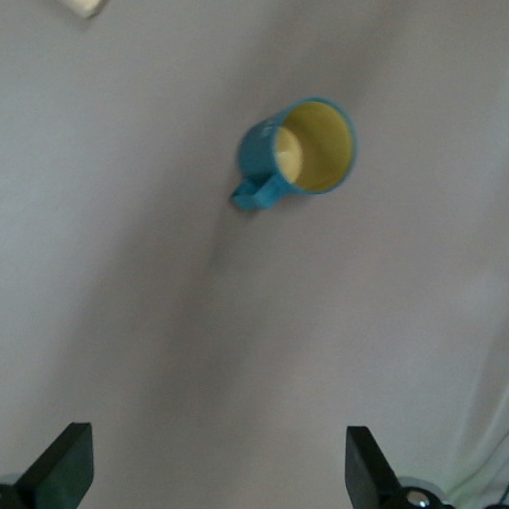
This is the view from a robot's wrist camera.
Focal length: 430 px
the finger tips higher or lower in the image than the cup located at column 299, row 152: lower
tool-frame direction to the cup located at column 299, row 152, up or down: up
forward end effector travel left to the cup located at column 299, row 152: 302 millimeters
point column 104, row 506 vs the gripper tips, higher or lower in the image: lower
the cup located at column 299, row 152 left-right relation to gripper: right
